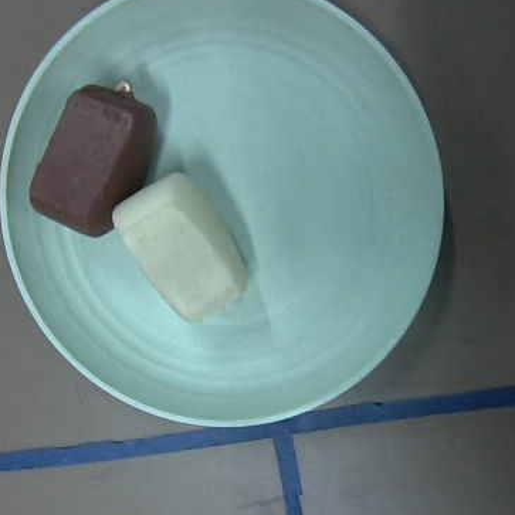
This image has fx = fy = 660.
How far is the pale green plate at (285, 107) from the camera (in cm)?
29.6
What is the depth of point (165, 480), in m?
0.34
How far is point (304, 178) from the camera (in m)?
0.31
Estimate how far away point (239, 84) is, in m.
0.30
